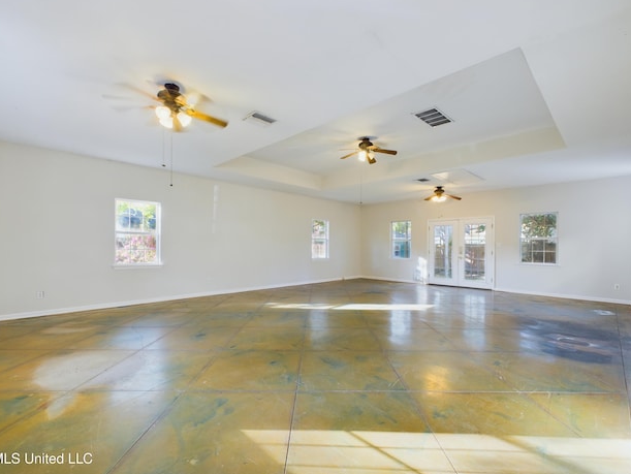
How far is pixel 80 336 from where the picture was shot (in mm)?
4003

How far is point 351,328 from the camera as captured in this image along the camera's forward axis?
4.36 meters

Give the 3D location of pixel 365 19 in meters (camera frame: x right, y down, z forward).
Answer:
(0.35, -1.53, 2.05)

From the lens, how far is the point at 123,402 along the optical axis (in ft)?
7.84

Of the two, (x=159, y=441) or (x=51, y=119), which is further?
(x=51, y=119)

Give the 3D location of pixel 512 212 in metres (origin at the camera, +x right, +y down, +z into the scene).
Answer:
(5.14, -0.65, 7.59)

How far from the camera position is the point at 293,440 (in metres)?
1.93

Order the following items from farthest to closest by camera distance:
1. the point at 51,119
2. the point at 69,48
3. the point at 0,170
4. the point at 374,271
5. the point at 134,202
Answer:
1. the point at 374,271
2. the point at 134,202
3. the point at 0,170
4. the point at 51,119
5. the point at 69,48

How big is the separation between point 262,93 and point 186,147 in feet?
7.59

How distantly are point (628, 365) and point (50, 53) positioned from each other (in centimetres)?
624

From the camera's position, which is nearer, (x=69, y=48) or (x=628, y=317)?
(x=69, y=48)

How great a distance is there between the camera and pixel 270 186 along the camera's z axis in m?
7.65

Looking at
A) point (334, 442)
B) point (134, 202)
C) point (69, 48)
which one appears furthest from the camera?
point (134, 202)

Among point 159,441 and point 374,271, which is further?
point 374,271

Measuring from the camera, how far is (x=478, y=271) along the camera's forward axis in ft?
27.2

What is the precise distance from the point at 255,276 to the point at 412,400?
19.5ft

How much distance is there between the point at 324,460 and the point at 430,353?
207cm

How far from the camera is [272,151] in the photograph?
5.97 meters

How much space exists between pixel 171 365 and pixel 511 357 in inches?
144

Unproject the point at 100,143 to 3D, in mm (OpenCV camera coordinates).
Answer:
(-3362, -1476, 4692)

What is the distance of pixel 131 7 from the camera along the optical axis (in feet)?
6.58

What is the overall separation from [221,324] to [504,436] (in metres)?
3.76

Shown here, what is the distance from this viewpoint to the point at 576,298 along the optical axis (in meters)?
6.53
